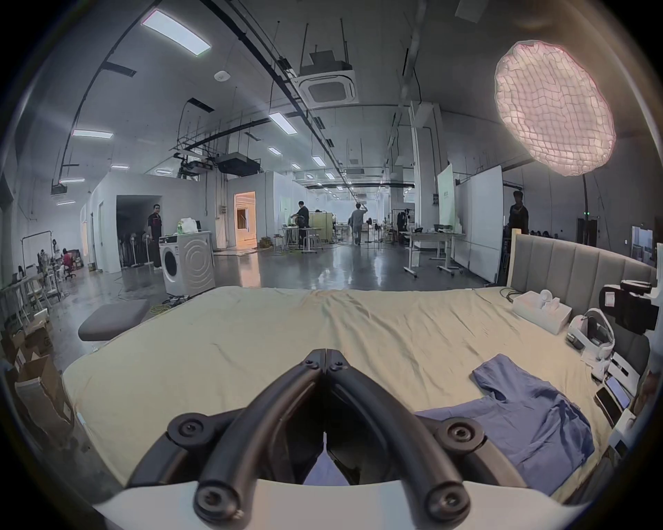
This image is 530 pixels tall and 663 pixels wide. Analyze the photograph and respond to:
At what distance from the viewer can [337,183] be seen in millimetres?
7393

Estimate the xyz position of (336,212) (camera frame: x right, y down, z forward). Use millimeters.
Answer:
(194, -2027, 7202)

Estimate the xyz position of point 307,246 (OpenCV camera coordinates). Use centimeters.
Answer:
(-72.3, -59.5, 589.5)

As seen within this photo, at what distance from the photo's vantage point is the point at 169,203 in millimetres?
4961

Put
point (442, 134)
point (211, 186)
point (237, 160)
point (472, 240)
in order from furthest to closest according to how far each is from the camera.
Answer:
1. point (211, 186)
2. point (237, 160)
3. point (442, 134)
4. point (472, 240)

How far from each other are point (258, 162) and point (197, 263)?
607.0 centimetres

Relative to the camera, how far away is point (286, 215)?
739.7 centimetres

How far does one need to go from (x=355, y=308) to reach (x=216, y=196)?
767.8 cm

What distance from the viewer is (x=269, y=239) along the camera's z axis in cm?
686.6

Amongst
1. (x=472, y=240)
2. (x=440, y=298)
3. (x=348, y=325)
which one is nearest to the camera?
(x=348, y=325)

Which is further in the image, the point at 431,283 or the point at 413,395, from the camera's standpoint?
the point at 431,283

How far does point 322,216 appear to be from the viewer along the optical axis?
6751mm

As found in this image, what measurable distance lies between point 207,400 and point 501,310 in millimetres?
1143

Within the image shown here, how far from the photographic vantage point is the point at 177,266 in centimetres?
195.8

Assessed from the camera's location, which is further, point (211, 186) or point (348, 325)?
point (211, 186)

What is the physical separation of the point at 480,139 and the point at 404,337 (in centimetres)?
837.2

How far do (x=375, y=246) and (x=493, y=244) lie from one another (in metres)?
4.175

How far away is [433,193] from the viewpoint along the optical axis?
523.1cm

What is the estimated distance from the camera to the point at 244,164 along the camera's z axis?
234.75 inches

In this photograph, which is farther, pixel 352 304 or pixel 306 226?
pixel 306 226

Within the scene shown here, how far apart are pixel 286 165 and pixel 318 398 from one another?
28.242 feet

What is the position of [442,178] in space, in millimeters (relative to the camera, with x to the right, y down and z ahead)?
(2550, -1997, 3755)

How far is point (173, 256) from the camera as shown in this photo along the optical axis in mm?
1956
